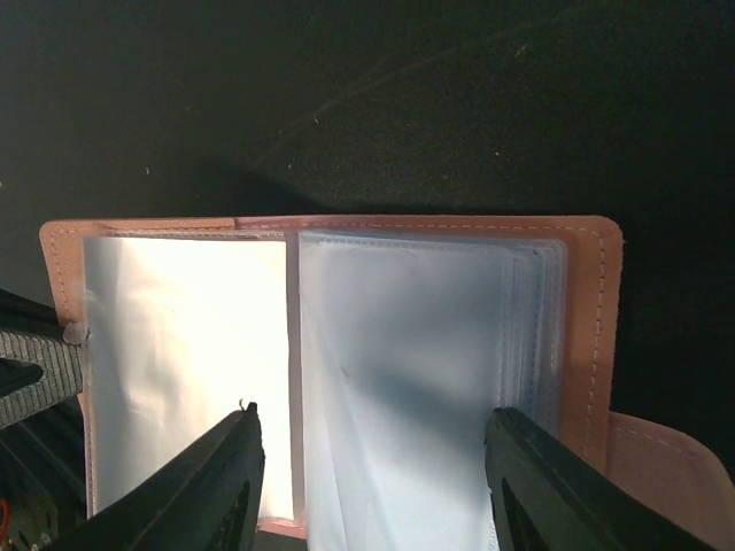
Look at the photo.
Estimate the camera's range to pixel (x=509, y=425).
(A) 0.032 metres
(B) 0.082 metres
(C) 0.051 metres
(D) 0.131 metres
B
Between pixel (x=558, y=44) and pixel (x=179, y=134), which is nearer the lens?
(A) pixel (x=558, y=44)
(B) pixel (x=179, y=134)
A
i need the depth for pixel (x=90, y=413)
(A) 0.246 metres
(B) 0.138 metres
(C) 0.043 metres
(D) 0.077 metres
B
What's the front-to-back distance from pixel (x=648, y=44) to pixel (x=16, y=440), relative to the camera?
(A) 0.094 metres
(B) 0.199 metres
B
